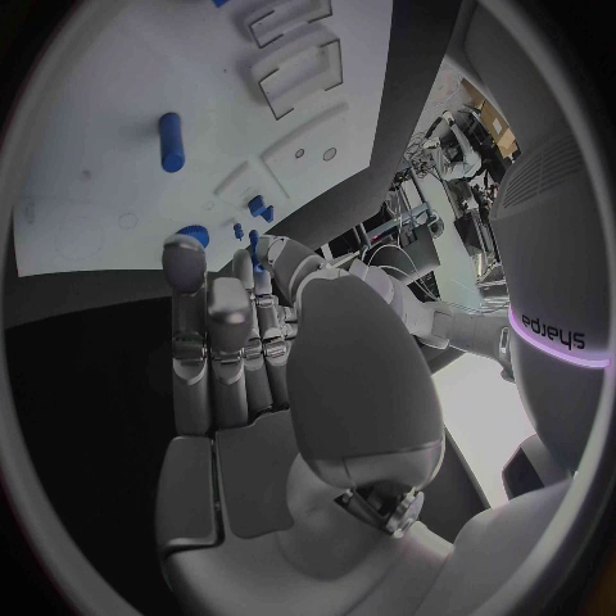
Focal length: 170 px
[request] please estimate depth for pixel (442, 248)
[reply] 253.8 cm.
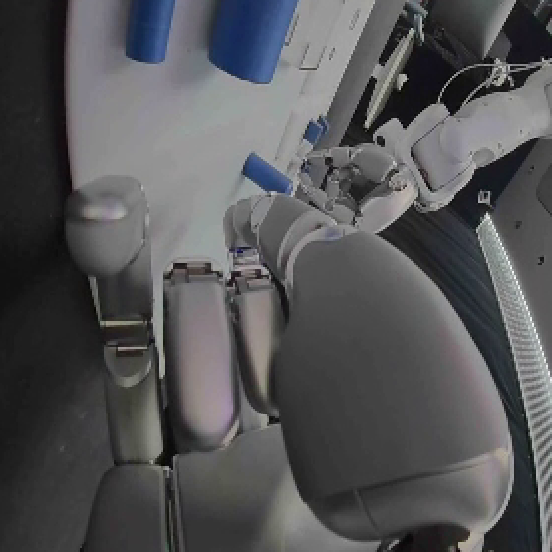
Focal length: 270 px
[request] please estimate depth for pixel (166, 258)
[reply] 16.5 cm.
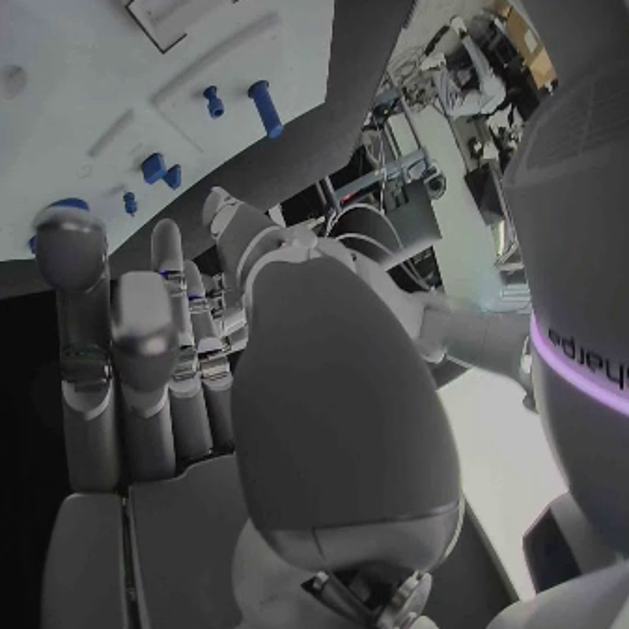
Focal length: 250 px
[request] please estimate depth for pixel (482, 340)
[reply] 44.4 cm.
